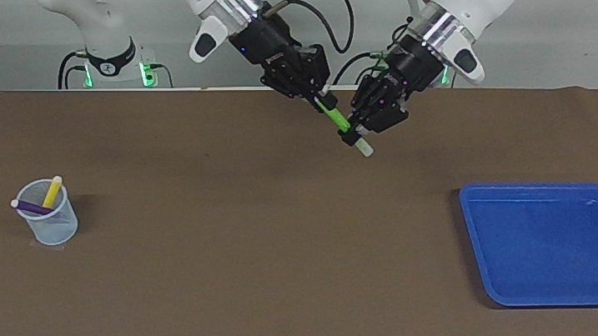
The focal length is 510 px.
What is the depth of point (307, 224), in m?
1.025
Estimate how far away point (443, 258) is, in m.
0.986
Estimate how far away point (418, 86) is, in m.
0.730
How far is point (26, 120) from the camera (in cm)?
117.0
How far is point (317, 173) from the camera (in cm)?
109.9
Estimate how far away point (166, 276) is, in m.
0.954
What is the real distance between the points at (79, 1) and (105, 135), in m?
0.295
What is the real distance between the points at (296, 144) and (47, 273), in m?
0.569
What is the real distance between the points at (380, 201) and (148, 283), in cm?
49.1
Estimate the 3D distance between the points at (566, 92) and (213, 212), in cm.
91.0
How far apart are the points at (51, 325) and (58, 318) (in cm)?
1.6
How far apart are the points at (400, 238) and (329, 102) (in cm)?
38.4
